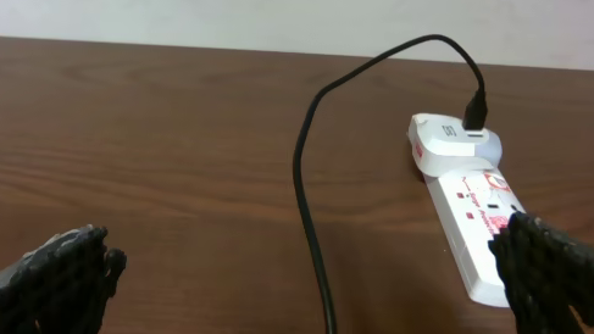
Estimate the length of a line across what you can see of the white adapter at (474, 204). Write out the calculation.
Physical size: about 6.2 cm
Endpoints: (439, 219), (510, 191)
Apparent size = sqrt((510 - 439)^2 + (219 - 191)^2) = 76 px
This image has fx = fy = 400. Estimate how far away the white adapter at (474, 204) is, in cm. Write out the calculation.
Distance = focal length * physical size / apparent size = 400 * 6.2 / 76 = 32.6 cm
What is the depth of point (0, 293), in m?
0.07
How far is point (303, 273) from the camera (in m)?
0.28
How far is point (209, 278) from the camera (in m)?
0.27
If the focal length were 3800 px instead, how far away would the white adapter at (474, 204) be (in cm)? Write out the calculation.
Distance = focal length * physical size / apparent size = 3800 * 6.2 / 76 = 310.0 cm
